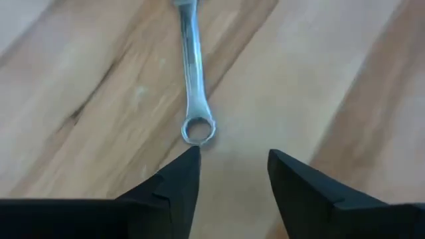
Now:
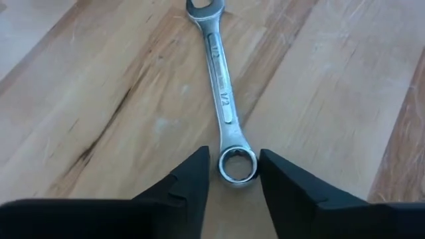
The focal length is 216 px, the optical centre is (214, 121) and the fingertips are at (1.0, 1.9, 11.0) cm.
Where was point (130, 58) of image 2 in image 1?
[117, 33]
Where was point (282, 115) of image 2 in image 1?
[245, 86]
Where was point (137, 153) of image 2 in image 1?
[117, 116]
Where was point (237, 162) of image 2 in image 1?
[200, 126]
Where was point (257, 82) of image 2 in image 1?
[226, 57]
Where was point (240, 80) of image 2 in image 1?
[212, 56]
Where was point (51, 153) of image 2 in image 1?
[46, 112]
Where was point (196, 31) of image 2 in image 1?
[175, 12]
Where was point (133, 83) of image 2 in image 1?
[119, 56]
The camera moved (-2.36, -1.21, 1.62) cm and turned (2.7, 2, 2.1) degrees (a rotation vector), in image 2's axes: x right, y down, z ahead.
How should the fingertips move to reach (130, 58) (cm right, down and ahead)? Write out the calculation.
In image 1: (117, 33)
Lens distortion: small
With the camera's turn undone = (117, 33) rotated by (-2.7, -2, -2.1) degrees = (107, 47)
Disparity in x = 107 - 130 = -23 px
Pixels from centre = 107 - 214 = -107 px
Depth = (focal length * move right - pixels from centre * move ahead) / disparity = (216 * (-2.36) - (-107) * 1.62) / (-23) = (-509.76 - (-173.34)) / (-23) = -336.42 / (-23) = 14.6 cm
Right of the camera = (x - centre x) * depth / focal length = (130 - 214) * 14.6 / 216 = -5.7 cm
Down from the camera = (y - centre y) * depth / focal length = (58 - 121) * 14.6 / 216 = -4.3 cm
Offset = (right, down, depth) - fingertips = (-5.7, -4.3, 14.6) - (1.0, 1.9, 11.0) = (-6.7, -6.2, 3.6) cm
Would closing now pinch that exact spot? no
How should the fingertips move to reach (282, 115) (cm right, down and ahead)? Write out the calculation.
In image 1: (245, 86)
Lens distortion: small
With the camera's turn undone = (245, 86) rotated by (-2.7, -2, -2.1) degrees = (236, 96)
Disparity in x = 236 - 282 = -46 px
Pixels from centre = 236 - 214 = 22 px
Depth = (focal length * move right - pixels from centre * move ahead) / disparity = (216 * (-2.36) - 22 * 1.62) / (-46) = (-509.76 - 35.64) / (-46) = -545.4 / (-46) = 11.9 cm
Right of the camera = (x - centre x) * depth / focal length = (282 - 214) * 11.9 / 216 = 3.7 cm
Down from the camera = (y - centre y) * depth / focal length = (115 - 121) * 11.9 / 216 = -0.3 cm
Offset = (right, down, depth) - fingertips = (3.7, -0.3, 11.9) - (1.0, 1.9, 11.0) = (2.7, -2.2, 0.9) cm
Would closing now pinch that exact spot? no
